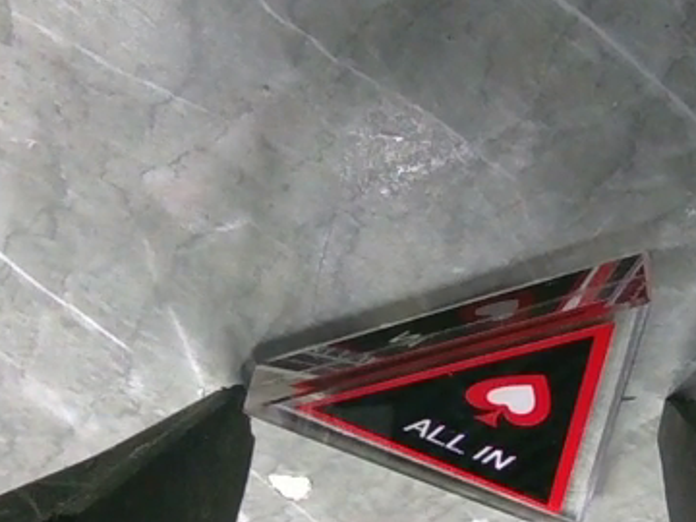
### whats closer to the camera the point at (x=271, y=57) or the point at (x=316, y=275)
point at (x=271, y=57)

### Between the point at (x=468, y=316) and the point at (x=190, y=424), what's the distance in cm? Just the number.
4.4

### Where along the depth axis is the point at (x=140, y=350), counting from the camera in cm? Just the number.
15.3

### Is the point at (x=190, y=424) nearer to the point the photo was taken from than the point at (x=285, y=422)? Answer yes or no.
Yes.

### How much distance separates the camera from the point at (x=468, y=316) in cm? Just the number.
12.9

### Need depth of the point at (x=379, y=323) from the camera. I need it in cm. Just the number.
13.8

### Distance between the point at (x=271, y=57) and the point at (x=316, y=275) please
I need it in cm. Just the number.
3.8

